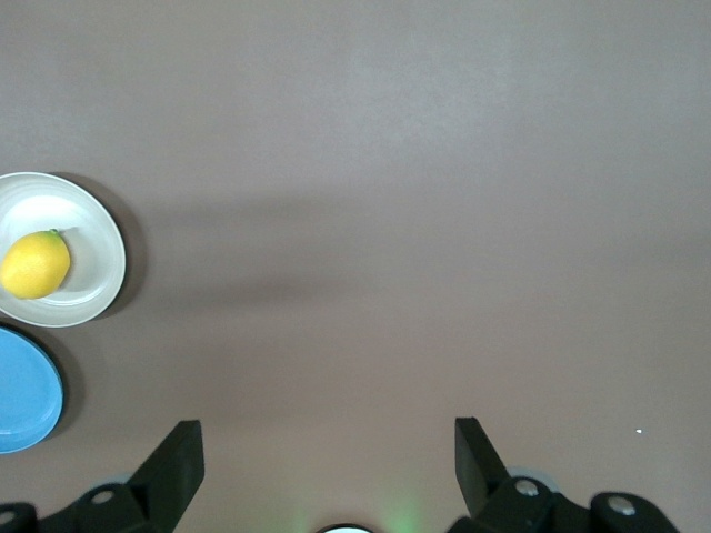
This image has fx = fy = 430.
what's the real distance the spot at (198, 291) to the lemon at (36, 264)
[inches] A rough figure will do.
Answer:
7 in
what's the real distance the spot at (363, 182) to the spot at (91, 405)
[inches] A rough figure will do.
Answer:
20 in
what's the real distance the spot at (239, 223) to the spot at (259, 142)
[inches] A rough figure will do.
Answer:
4 in
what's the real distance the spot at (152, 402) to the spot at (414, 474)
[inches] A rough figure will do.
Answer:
16 in
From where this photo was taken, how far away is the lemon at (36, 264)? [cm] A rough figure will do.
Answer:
50 cm
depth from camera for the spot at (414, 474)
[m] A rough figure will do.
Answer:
0.67 m
